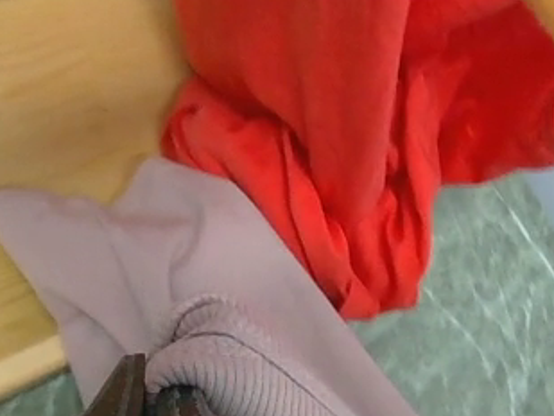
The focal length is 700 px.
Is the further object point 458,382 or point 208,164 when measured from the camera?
point 458,382

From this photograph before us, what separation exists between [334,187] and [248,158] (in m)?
0.050

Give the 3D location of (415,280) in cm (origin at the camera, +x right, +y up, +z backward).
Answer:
(7.1, -3.8, -37.4)

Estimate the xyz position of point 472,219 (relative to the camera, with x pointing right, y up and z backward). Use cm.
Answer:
(15.6, -1.1, -59.1)

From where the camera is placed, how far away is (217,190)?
0.366 m

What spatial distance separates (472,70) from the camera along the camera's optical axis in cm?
39.0

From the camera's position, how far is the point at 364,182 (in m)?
0.350

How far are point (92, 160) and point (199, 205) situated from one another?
3.96 inches

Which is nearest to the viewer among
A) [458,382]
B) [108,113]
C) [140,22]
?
[108,113]

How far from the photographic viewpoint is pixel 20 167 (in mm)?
396

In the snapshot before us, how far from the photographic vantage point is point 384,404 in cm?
31.2

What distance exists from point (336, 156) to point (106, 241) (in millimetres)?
118

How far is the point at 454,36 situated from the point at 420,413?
256 millimetres

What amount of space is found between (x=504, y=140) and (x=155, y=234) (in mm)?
177

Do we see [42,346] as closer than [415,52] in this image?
Yes

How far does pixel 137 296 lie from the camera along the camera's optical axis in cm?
32.7

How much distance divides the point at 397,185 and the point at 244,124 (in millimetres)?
87

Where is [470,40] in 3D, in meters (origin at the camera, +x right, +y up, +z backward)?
(0.095, 0.082, -0.374)

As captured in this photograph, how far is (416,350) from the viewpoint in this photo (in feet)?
1.674

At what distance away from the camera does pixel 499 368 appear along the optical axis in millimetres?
547

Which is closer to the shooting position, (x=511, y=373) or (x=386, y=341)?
(x=386, y=341)

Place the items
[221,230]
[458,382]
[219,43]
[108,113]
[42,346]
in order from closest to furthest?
[42,346], [221,230], [219,43], [108,113], [458,382]

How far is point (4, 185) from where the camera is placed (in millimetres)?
386
